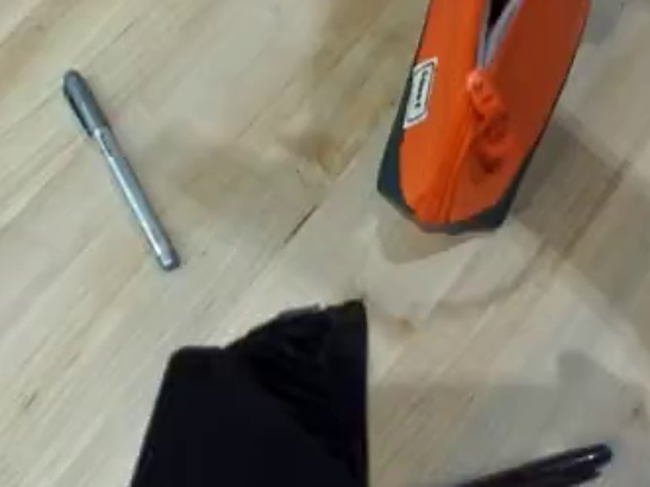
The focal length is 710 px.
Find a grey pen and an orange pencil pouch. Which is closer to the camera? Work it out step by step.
Grey pen: pixel (81, 95), depth ≈ 42.8 cm
Orange pencil pouch: pixel (507, 12), depth ≈ 34.3 cm
Comparison: 34.3 < 42.8
Closer to the camera: orange pencil pouch
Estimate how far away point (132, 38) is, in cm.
45.1
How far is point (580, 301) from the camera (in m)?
0.40
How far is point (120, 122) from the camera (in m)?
0.43
